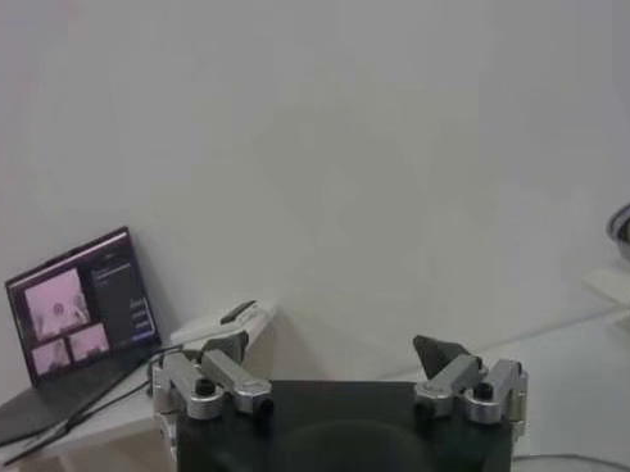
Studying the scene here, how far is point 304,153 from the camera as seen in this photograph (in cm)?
74.9

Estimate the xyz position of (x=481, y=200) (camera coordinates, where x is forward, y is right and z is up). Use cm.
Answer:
(69.3, 27.5, 5.8)

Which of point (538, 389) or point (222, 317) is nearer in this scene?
point (538, 389)

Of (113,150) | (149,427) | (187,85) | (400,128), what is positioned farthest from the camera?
(113,150)

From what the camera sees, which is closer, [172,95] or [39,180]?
[172,95]

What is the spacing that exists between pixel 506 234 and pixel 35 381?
1011 mm

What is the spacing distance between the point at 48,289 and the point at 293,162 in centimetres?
60.9

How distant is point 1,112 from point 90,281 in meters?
0.402

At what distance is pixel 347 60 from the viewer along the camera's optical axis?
2.308 ft

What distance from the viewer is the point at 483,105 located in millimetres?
667

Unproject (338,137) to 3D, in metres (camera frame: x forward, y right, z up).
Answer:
(0.730, 0.040, 0.169)

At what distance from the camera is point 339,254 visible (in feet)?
2.515

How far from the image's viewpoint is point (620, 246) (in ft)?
1.281

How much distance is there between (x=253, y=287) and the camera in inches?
32.23

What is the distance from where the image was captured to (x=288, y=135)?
75.0cm

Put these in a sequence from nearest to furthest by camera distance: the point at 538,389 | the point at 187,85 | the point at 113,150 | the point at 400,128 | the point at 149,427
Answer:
the point at 149,427 < the point at 538,389 < the point at 400,128 < the point at 187,85 < the point at 113,150

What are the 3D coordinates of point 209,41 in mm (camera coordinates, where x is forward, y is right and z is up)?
(752, -188, 347)

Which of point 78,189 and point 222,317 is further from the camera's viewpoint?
point 78,189

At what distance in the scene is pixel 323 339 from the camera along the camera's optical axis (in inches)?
31.59

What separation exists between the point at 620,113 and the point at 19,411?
3.657 feet

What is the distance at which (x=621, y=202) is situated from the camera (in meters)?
0.647

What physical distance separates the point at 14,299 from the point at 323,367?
0.705 meters

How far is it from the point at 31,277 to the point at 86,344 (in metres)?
0.199
